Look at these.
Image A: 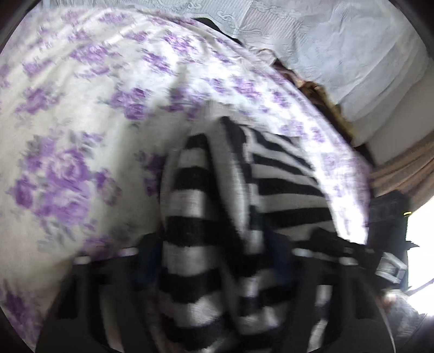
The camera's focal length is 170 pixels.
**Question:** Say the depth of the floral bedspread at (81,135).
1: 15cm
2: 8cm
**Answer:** 2

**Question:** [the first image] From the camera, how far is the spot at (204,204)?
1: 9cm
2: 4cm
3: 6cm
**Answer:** 1

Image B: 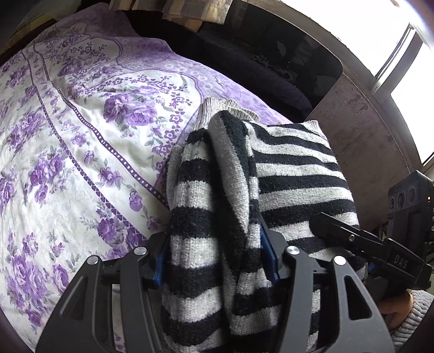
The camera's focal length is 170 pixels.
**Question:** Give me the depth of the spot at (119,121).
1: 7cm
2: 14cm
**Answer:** 2

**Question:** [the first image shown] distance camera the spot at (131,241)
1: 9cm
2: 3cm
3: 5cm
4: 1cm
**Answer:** 1

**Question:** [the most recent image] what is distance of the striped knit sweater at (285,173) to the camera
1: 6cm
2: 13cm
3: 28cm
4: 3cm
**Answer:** 2

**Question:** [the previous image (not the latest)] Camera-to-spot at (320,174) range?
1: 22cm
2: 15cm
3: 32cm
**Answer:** 3

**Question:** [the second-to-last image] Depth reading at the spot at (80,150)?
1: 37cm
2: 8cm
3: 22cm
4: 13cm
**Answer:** 2

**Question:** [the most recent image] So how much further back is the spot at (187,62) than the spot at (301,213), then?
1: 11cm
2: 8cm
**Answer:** 1

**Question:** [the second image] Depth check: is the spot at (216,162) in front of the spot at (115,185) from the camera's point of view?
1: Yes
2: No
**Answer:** 1

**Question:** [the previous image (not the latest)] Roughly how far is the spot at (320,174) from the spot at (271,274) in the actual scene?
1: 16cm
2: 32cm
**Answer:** 2

